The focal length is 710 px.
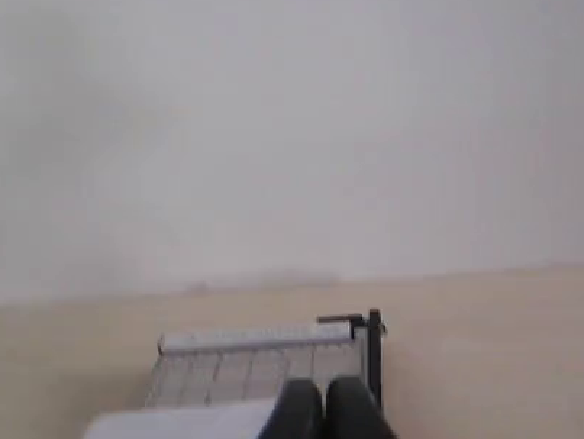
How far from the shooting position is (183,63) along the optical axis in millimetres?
649

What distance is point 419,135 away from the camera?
25.78 inches

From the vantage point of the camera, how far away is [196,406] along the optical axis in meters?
0.541

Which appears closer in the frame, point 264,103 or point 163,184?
point 264,103

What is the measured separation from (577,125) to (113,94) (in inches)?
16.60

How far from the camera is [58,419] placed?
612mm

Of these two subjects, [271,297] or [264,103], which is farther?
[271,297]

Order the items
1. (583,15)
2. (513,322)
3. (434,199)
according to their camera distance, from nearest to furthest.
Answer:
(583,15) → (513,322) → (434,199)

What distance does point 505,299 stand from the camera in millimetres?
671

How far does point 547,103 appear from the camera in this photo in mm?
626

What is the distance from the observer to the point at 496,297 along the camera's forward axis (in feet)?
2.217

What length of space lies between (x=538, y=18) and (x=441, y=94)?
10.0cm

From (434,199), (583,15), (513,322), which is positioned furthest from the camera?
(434,199)

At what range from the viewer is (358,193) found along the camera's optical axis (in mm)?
691

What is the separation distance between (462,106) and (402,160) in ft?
0.245

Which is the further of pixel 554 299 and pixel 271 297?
pixel 271 297

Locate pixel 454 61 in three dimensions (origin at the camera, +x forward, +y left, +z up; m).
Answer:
(0.618, -0.141, 0.137)

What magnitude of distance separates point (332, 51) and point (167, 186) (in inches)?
8.37

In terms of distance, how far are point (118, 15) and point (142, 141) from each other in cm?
11.7

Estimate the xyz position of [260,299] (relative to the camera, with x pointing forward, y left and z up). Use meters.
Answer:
(0.740, 0.033, -0.082)

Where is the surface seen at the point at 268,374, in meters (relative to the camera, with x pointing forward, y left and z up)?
(0.562, 0.018, -0.122)

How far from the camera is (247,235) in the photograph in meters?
0.729

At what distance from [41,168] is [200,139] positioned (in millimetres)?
165
